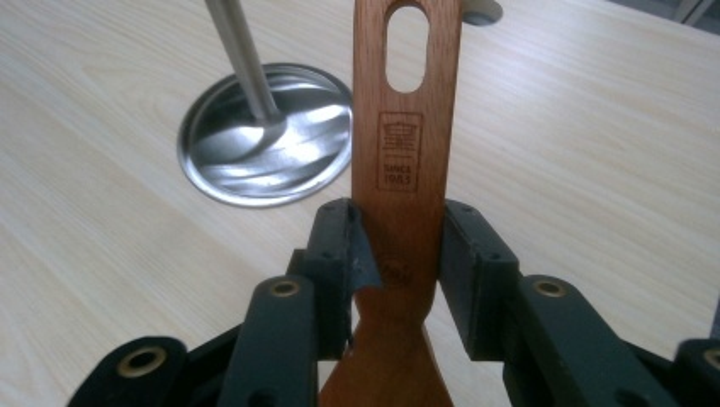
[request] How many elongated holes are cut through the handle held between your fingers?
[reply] Just one.
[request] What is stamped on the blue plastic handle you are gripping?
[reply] The handle is brown wood, not blue plastic.
[request] Judge whether the wooden spatula at (408, 170) lies more than 53 mm away from the camera.
[reply] Yes
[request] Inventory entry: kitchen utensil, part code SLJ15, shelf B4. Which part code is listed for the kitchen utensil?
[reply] The part code listed is SLJ15.
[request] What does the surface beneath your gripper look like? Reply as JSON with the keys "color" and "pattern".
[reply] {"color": "light beige", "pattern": "wood grain"}
[request] Looking at this photo, what's the depth of the point at (340, 248) (millimeters)?
[reply] It's 77 mm away.
